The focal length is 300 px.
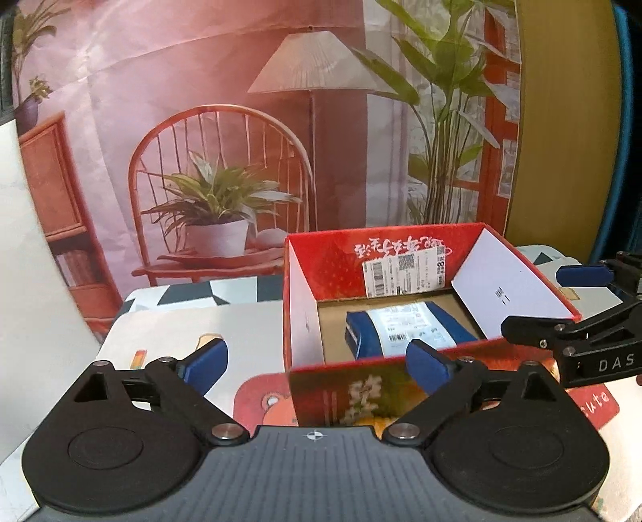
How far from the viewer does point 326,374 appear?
21.3 centimetres

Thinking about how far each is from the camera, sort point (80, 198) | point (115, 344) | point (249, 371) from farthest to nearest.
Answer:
point (80, 198)
point (115, 344)
point (249, 371)

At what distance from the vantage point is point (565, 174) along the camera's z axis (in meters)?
0.515

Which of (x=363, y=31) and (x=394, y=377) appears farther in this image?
(x=363, y=31)

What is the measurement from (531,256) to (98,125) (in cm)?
99.5

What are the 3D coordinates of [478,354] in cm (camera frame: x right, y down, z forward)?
(13.7, 7.0, 21.9)

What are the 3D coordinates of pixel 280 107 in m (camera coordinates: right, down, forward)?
(-0.066, -0.307, 0.502)

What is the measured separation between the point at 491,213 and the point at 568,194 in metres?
0.229

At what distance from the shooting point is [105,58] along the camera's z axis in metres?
0.376

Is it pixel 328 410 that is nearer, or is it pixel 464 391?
pixel 464 391

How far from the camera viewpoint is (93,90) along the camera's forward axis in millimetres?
408

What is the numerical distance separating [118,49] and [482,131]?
31.33 inches

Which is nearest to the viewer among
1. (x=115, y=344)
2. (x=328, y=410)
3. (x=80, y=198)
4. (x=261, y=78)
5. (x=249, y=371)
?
(x=328, y=410)

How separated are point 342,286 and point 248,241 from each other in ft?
0.962

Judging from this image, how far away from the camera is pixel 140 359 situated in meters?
0.378

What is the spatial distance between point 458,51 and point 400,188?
0.343 meters

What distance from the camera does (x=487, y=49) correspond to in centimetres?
43.5

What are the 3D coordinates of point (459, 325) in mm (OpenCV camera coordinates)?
(183, 69, 347)

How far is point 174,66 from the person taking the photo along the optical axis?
0.425 metres

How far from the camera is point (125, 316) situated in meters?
0.464

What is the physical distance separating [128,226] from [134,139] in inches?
8.05

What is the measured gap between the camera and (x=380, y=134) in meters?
0.547

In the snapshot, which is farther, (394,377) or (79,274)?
(79,274)
